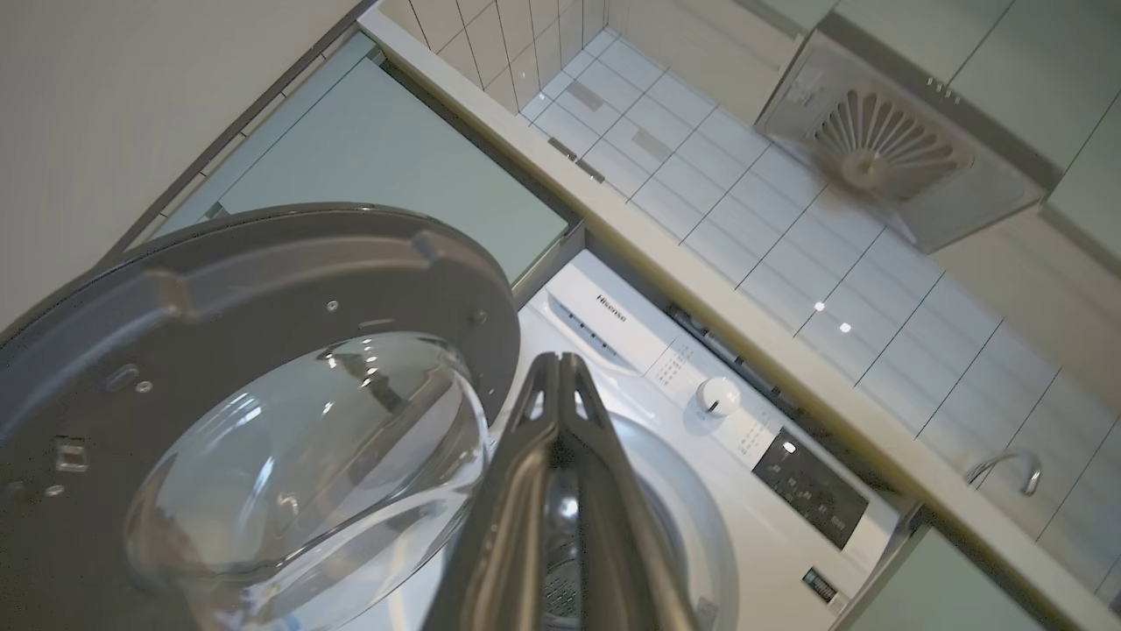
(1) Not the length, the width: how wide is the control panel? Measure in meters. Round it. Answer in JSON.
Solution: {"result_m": 0.07}
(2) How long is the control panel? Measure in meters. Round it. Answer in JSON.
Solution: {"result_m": 0.14}
